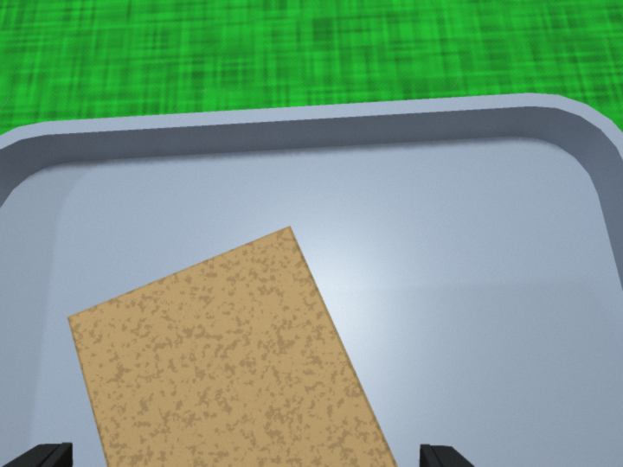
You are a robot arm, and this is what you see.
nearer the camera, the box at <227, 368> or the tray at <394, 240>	box
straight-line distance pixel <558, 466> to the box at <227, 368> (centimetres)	12.2
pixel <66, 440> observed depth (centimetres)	17.8
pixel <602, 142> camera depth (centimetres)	19.1
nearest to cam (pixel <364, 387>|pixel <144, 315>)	pixel <144, 315>
